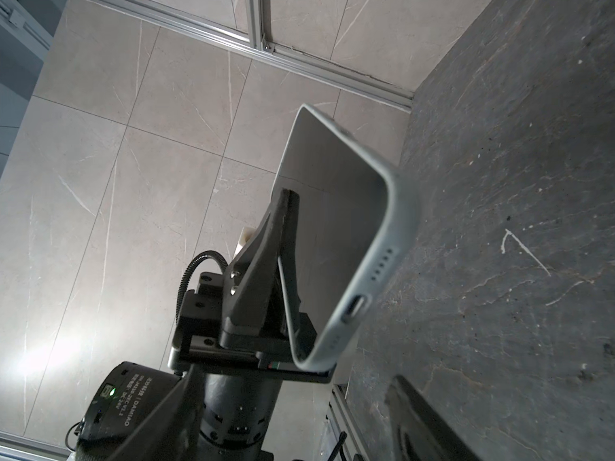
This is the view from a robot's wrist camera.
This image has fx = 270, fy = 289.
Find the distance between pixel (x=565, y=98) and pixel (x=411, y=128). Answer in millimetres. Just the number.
384
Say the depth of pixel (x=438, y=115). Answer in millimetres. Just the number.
524
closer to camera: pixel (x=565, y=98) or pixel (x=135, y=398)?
pixel (x=135, y=398)
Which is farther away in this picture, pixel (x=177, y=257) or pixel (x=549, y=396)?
pixel (x=177, y=257)
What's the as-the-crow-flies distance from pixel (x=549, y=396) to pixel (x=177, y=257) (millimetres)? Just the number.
678
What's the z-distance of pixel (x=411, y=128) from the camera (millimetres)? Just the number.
643
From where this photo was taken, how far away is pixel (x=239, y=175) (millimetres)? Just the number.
696
